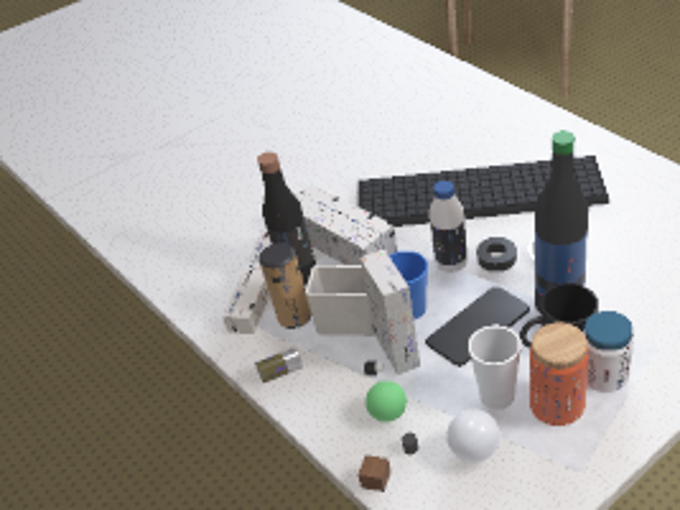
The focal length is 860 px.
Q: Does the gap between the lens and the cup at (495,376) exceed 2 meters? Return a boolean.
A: False
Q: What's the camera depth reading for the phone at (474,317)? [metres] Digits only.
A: 1.29
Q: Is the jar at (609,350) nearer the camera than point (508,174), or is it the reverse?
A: jar at (609,350)
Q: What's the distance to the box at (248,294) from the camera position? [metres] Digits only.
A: 1.37
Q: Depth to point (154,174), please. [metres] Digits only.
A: 1.72
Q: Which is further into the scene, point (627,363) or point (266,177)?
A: point (266,177)
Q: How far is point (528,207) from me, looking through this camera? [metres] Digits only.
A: 1.46
